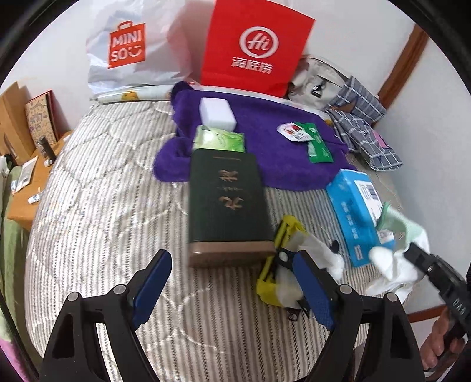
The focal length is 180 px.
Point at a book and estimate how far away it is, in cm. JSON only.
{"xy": [229, 228], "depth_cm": 15.5}
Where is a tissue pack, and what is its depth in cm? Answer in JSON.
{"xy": [353, 197], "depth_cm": 23.5}
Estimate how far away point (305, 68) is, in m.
0.36
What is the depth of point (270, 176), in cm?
25.1
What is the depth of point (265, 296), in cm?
17.6
